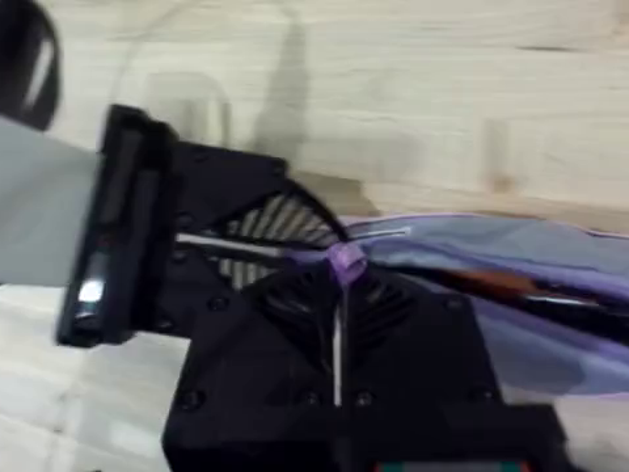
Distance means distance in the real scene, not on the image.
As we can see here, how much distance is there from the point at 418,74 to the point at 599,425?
0.777 ft

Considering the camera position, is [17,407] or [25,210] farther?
[17,407]

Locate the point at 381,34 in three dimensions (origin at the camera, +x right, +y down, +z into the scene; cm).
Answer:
(4.6, -13.6, 32.0)

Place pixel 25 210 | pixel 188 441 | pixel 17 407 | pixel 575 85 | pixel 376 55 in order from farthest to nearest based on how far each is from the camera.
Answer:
pixel 17 407, pixel 376 55, pixel 575 85, pixel 25 210, pixel 188 441

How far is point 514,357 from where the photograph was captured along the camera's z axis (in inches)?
9.16

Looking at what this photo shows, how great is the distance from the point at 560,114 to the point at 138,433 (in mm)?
366

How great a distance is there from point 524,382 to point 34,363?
37.4 cm

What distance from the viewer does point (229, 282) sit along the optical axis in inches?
8.57

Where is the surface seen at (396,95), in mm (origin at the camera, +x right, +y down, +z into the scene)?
(54, -93, 314)

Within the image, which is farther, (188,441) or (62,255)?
(62,255)

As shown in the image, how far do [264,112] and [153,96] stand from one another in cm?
9.7

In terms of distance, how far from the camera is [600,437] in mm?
266

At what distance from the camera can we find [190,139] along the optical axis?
36.5cm

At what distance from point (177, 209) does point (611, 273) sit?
0.653ft

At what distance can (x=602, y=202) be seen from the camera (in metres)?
0.27

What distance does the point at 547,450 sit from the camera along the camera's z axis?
98 millimetres

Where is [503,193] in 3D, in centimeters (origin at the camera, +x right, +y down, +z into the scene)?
(11.6, -2.6, 28.8)

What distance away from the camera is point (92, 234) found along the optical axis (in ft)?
0.64

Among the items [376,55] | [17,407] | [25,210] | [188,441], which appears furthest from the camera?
[17,407]

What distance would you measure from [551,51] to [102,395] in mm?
399

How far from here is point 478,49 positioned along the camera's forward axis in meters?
0.30

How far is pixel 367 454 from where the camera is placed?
0.10 metres
